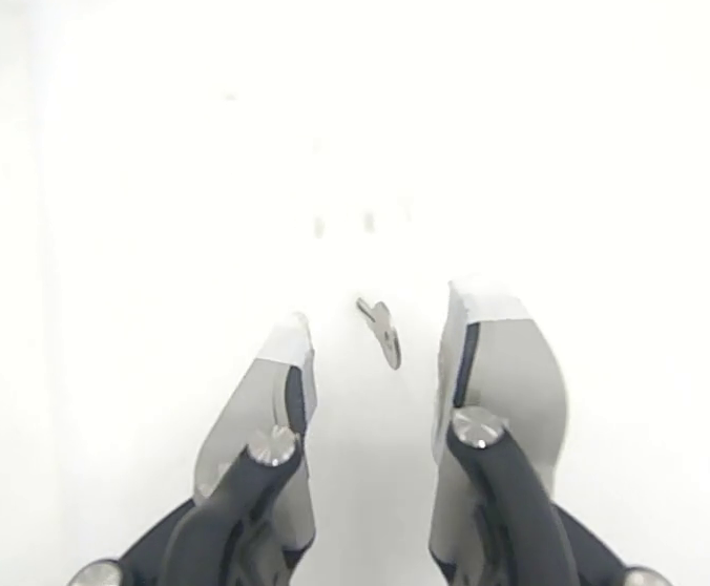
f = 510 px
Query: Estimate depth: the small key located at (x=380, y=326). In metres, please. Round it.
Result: 0.16m from the camera.
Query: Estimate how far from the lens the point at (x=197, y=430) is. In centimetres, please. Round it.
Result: I'd say 15cm.
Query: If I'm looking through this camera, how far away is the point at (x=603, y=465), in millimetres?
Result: 139mm, roughly.
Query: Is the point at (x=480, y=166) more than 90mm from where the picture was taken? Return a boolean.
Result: True
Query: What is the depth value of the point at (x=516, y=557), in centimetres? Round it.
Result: 7cm from the camera.
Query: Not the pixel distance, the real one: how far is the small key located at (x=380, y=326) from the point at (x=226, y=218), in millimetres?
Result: They're about 65mm apart.
